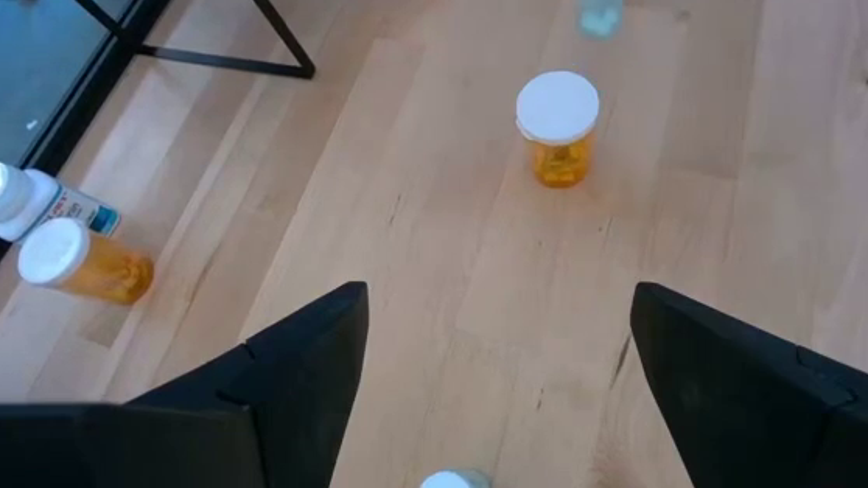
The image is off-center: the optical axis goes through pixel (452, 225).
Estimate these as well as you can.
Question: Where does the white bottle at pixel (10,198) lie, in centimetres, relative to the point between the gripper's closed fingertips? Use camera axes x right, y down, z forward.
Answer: (-30.1, -3.7, 21.8)

